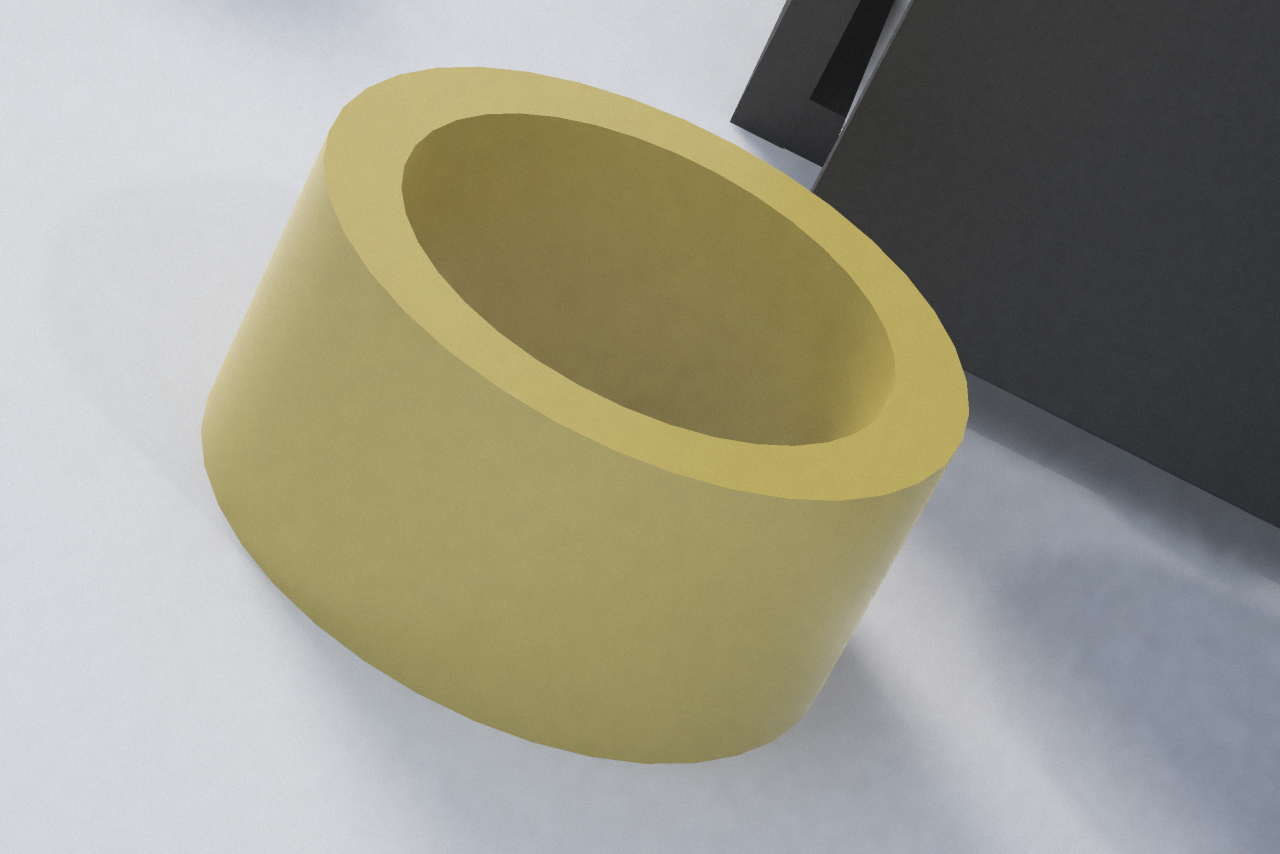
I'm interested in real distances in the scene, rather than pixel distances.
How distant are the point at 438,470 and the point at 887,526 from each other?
0.211 feet

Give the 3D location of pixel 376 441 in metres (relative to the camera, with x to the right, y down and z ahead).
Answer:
(-0.035, 0.002, 0.590)

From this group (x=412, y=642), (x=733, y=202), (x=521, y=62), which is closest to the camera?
(x=412, y=642)

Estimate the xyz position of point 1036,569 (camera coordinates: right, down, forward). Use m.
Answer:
(0.063, 0.023, 0.697)

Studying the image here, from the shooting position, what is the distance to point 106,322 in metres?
0.642

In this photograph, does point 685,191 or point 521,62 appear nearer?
point 685,191

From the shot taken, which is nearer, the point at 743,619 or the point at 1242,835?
the point at 743,619

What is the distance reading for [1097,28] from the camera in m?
0.683

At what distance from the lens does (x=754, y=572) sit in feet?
1.943

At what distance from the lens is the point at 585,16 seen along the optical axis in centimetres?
78.9

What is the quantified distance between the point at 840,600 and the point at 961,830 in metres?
0.042

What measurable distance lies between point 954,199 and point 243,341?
0.135 m

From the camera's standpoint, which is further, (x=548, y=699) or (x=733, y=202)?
(x=733, y=202)

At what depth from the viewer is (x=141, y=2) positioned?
2.376 feet

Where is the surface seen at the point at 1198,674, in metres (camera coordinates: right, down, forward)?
(0.088, 0.039, 0.692)

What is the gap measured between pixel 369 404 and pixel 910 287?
9.8 centimetres

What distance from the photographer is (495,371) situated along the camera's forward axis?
1.904 feet

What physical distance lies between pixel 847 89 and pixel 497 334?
8.25 inches

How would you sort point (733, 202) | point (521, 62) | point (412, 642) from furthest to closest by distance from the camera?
point (521, 62), point (733, 202), point (412, 642)

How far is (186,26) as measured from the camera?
2.375ft

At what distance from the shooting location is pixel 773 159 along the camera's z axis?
30.49 inches

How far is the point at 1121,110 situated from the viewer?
0.688 meters

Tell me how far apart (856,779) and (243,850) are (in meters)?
0.108
